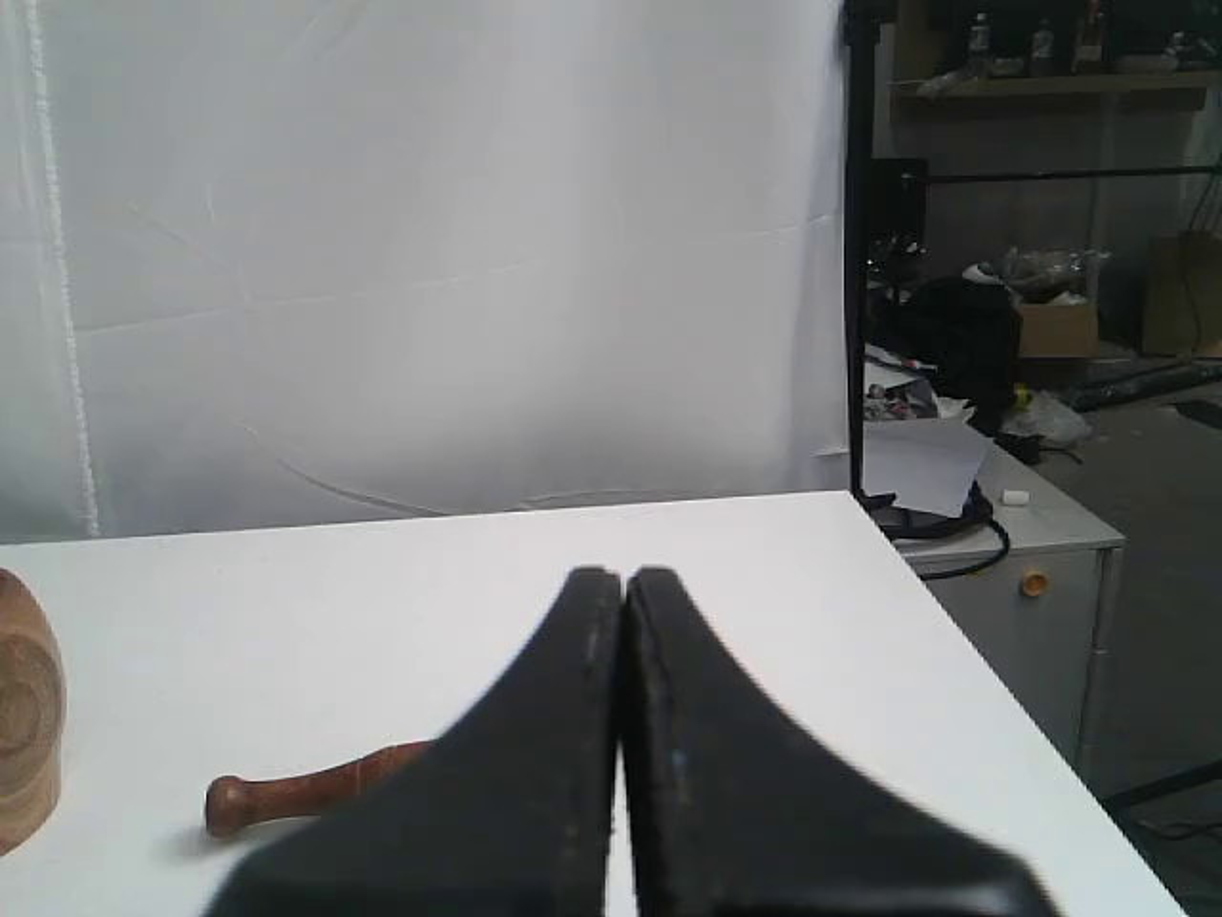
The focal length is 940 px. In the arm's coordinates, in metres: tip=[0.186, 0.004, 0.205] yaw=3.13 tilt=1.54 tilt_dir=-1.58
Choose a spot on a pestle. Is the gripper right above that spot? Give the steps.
Pestle: pixel (306, 786)
Where the gripper would land: below the picture
Offset right in the picture ≈ -0.138 m
Offset up in the picture ≈ 0.225 m
Picture right, in the arm's axes = (cos(yaw), sin(yaw)) = (cos(3.13), sin(3.13)) = (-1.000, 0.012)
Picture up, in the arm's axes = (-sin(yaw), cos(yaw)) = (-0.012, -1.000)
Move = offset right · picture right + offset up · picture up = -0.138 · (-1.000, 0.012) + 0.225 · (-0.012, -1.000) = (0.135, -0.227) m
New position = tip + move = (0.186, 0.004) + (0.135, -0.227) = (0.321, -0.223) m
Distance to move = √(0.135² + (-0.227)²) = 0.264 m
Lined up (within 0.02 m)? 0.264 ≥ 0.02, so no
